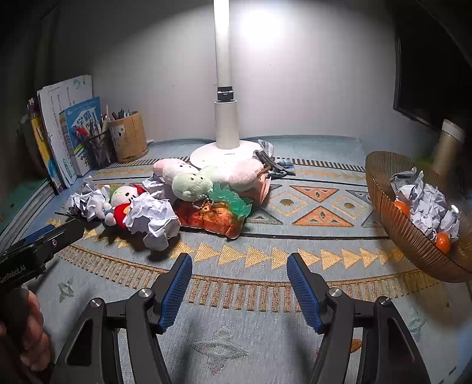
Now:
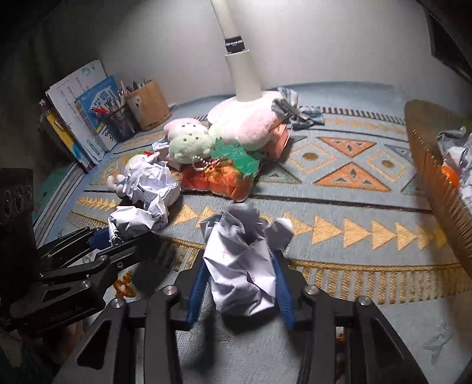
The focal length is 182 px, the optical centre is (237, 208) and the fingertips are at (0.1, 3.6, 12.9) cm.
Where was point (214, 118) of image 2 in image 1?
[197, 161]
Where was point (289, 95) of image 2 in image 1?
[266, 147]
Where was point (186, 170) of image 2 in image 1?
[181, 208]
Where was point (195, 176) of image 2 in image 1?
[190, 214]
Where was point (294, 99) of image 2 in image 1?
[271, 151]
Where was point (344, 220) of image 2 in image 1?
[320, 250]
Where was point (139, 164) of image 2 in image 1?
[143, 196]
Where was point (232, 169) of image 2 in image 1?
[226, 210]
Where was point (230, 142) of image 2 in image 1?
[225, 186]
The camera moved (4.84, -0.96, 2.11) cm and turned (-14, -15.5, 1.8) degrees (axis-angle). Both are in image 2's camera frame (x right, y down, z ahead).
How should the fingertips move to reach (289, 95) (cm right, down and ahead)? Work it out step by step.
Same point in image 1: (266, 147)
Lens distortion: too large to triangulate
Estimated depth ≈ 23.6 cm
Right of the camera ≈ 8.0 cm
Down from the camera ≈ -17.7 cm
From the fingertips = (right, down, depth) - fingertips = (8.0, -17.7, 23.6) - (0.1, 3.6, 12.9) = (7.9, -21.3, 10.7) cm
Between the fingers? no
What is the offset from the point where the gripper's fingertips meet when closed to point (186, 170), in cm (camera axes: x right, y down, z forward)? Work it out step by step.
Same point in image 1: (181, 208)
Lens distortion: small
With the camera's turn undone = (181, 208) rotated by (14, 15.5, -1.8) degrees = (231, 164)
Disparity in x = 231 - 186 = 45 px
Pixels from centre = 231 - 237 = -6 px
Depth = (focal length · move right - pixels from centre · move ahead) / disparity = (182 · 4.84 - (-6) · 2.11) / 45 = (880.88 - (-12.66)) / 45 = 893.54 / 45 = 19.9 cm
Right of the camera ≈ -5.8 cm
Down from the camera ≈ -4.4 cm
From the fingertips = (right, down, depth) - fingertips = (-5.8, -4.4, 19.9) - (0.1, 3.6, 12.9) = (-5.9, -8.0, 7.0) cm
Between the fingers? no
